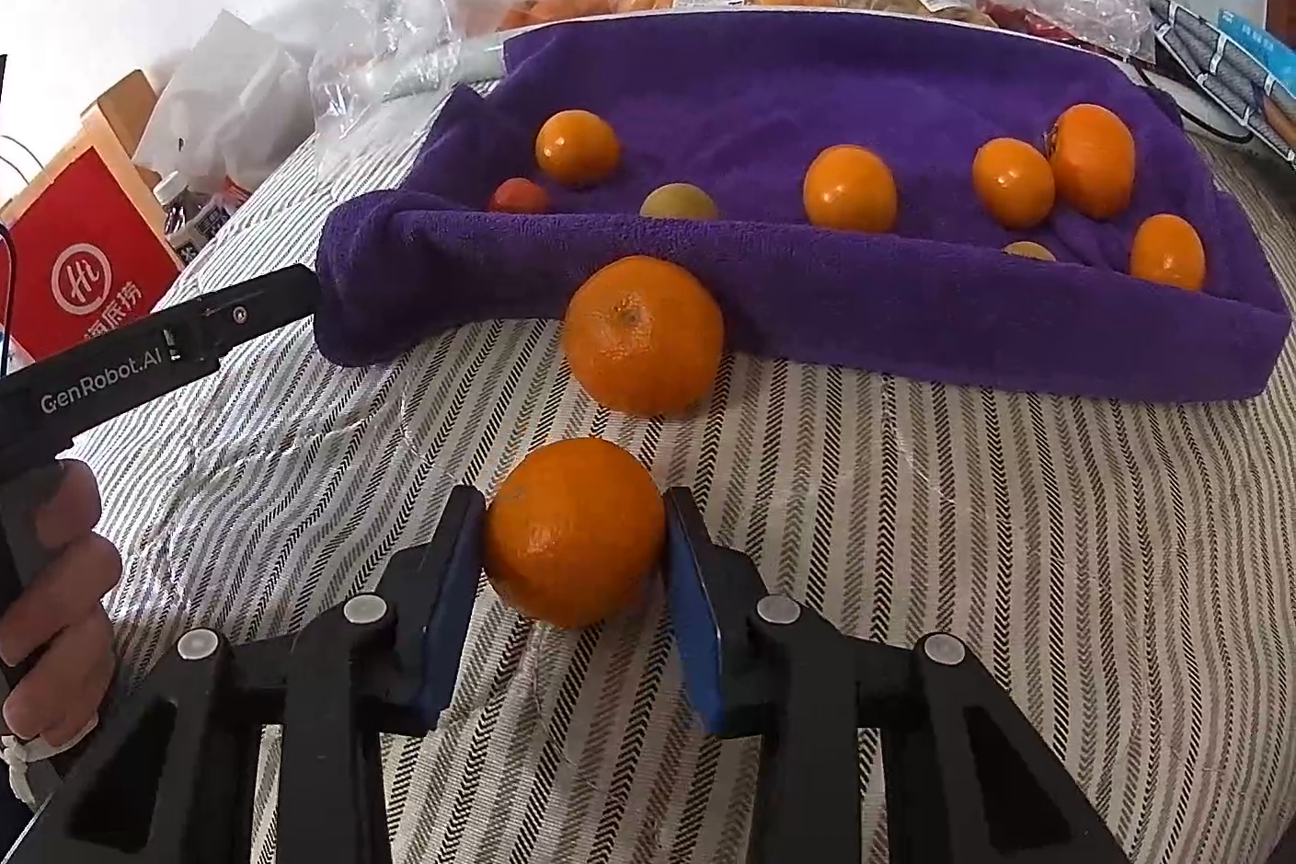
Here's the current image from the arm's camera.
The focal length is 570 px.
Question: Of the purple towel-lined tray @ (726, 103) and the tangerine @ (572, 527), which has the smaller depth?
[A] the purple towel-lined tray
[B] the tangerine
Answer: B

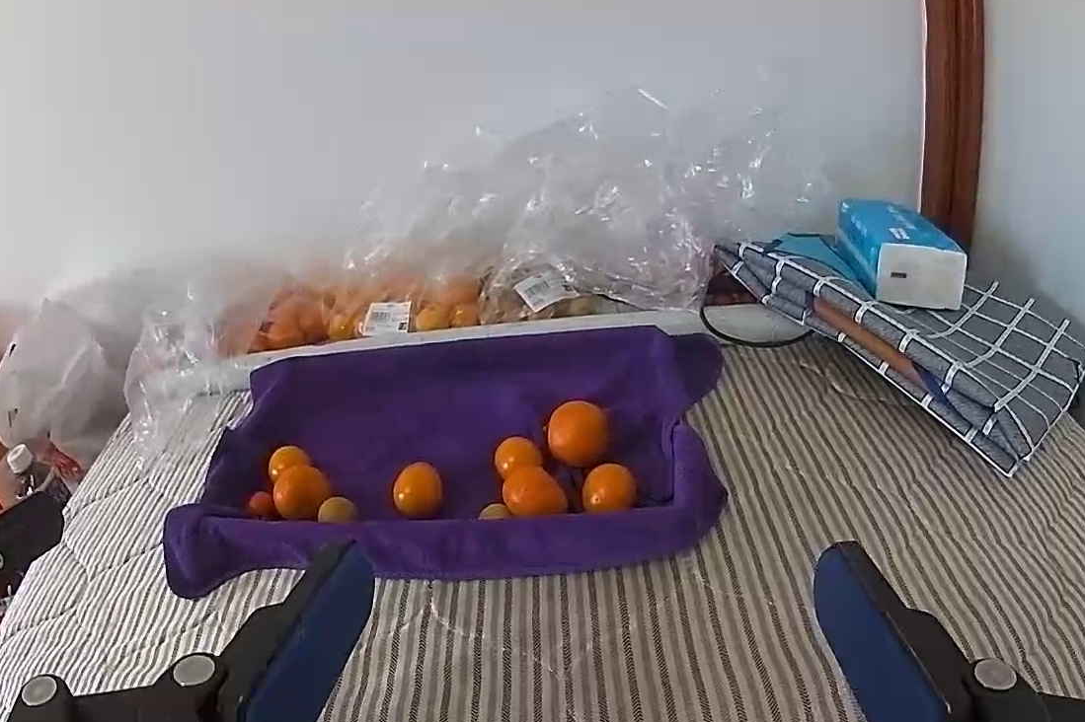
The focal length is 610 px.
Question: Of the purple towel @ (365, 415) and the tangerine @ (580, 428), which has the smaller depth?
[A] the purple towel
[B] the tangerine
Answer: B

